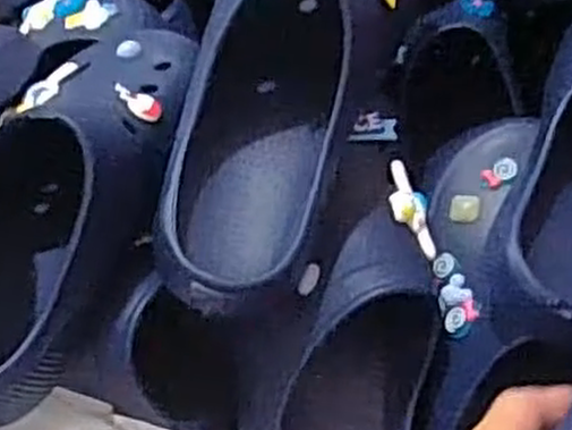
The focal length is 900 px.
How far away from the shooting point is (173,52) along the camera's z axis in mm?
573

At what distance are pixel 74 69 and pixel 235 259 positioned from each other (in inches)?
6.82

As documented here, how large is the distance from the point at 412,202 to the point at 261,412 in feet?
0.491

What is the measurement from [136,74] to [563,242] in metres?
0.268

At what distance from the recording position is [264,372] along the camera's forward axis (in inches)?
20.24

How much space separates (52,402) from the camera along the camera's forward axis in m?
0.554

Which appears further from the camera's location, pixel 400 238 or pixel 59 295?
pixel 400 238

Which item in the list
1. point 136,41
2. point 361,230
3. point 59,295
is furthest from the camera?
point 136,41

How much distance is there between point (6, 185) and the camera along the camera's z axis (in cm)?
52.7

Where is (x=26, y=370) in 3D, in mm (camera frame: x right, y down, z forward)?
(-132, 79, 461)

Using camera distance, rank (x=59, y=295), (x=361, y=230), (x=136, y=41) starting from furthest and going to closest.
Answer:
(x=136, y=41) → (x=361, y=230) → (x=59, y=295)

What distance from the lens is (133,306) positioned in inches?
20.01

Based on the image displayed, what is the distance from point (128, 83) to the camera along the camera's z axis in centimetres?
54.3

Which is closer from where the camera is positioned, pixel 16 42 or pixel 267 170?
pixel 267 170

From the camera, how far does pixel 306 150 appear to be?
0.508 metres

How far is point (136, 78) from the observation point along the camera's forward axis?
54.7cm

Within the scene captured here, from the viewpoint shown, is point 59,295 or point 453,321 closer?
point 59,295

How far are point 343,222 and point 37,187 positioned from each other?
18.6 centimetres

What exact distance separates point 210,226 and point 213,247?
13mm

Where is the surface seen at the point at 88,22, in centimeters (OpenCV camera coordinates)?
(-14.7, -14.4, 66.7)

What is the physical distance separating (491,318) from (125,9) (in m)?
0.373

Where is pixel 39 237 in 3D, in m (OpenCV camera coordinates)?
(-0.150, 0.014, 0.547)

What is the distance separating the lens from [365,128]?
0.551 metres
